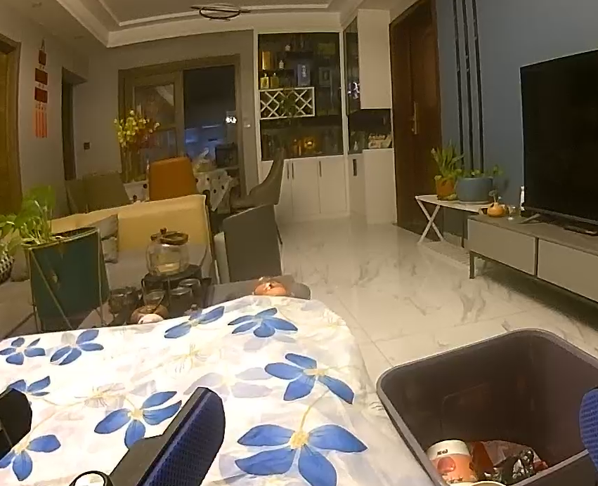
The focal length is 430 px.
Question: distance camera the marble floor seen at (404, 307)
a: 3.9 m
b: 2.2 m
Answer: b

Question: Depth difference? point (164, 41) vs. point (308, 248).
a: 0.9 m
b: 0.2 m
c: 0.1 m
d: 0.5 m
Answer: a

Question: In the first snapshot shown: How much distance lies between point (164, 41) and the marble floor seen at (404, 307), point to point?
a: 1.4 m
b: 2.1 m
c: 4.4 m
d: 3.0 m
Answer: c

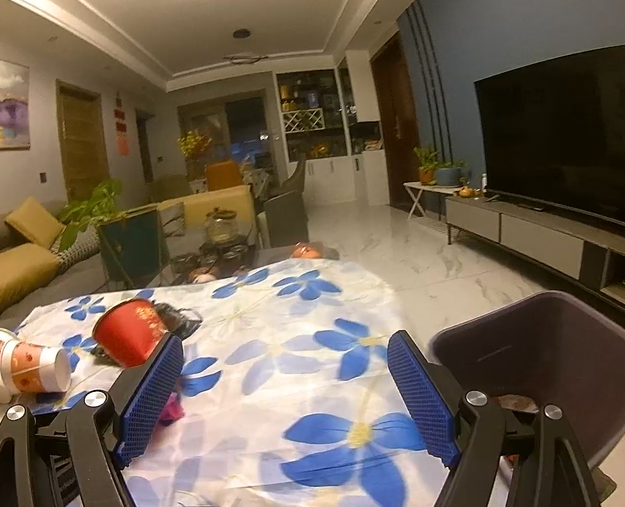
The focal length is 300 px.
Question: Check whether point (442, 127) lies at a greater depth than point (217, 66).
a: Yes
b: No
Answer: b

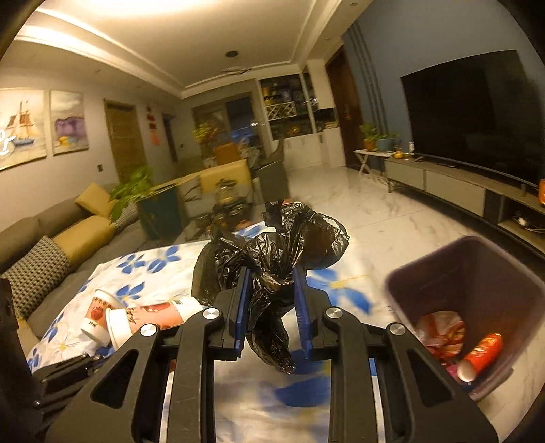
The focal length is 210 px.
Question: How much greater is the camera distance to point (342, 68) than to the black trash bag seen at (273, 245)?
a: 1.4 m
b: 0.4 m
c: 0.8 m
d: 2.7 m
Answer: d

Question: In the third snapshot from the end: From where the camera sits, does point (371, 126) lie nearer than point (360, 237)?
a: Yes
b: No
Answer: b

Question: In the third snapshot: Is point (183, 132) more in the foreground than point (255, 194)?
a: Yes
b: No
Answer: b

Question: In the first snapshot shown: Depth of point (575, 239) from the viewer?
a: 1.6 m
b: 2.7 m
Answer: a

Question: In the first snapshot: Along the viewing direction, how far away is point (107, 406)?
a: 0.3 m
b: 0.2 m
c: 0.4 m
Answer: c

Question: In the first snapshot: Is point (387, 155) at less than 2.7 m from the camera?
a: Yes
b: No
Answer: b

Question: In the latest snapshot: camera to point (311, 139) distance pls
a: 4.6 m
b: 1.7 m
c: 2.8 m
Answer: a

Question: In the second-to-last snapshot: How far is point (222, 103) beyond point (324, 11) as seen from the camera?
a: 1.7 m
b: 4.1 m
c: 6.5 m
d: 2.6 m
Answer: a

